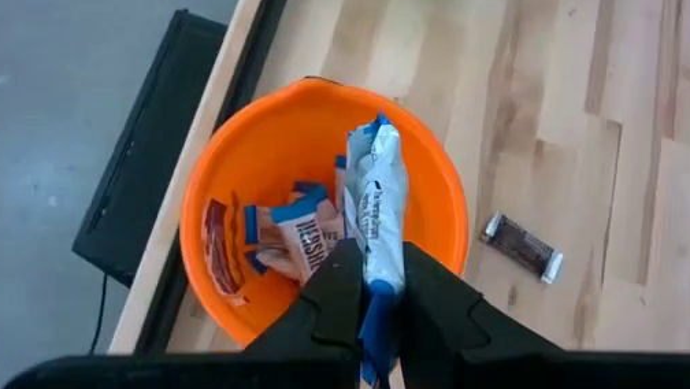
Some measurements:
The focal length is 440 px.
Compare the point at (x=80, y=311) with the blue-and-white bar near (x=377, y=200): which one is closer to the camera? the blue-and-white bar near (x=377, y=200)
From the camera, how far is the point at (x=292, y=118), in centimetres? 29.0 cm
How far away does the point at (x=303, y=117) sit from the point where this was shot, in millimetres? 293 mm
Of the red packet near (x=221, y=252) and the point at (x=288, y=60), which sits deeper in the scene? the point at (x=288, y=60)
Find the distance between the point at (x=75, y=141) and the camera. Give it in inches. 47.0 in
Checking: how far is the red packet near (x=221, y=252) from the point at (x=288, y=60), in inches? 8.4 in
